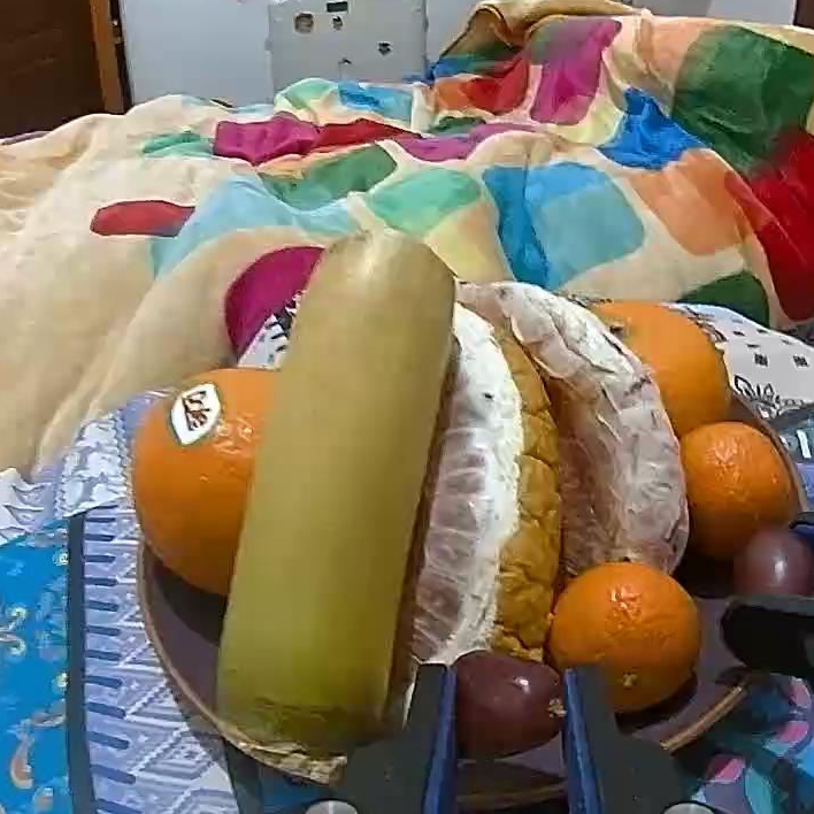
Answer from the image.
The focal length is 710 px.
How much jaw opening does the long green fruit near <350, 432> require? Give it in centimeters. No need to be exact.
I'd estimate 3 centimeters.
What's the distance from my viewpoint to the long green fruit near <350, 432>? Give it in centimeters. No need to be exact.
Roughly 13 centimeters.
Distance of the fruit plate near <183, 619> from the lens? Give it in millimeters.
Somewhere near 170 millimeters.
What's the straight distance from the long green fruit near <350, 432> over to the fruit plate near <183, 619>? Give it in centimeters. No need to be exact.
They're about 8 centimeters apart.
